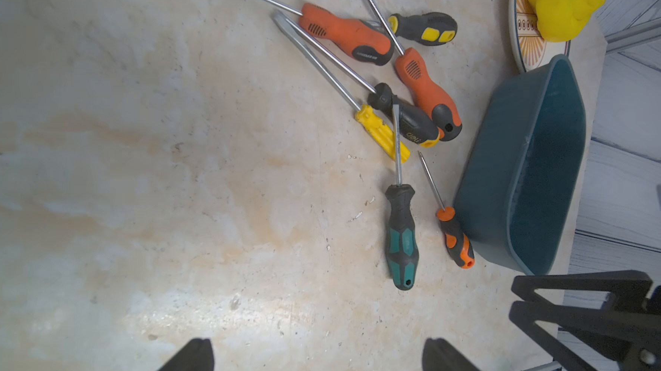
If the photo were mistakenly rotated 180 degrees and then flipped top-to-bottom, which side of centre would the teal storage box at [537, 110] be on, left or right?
Left.
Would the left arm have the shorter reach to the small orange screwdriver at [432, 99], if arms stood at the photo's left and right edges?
No.
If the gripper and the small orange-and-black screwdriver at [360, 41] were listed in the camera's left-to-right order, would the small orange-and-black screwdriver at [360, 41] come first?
No.
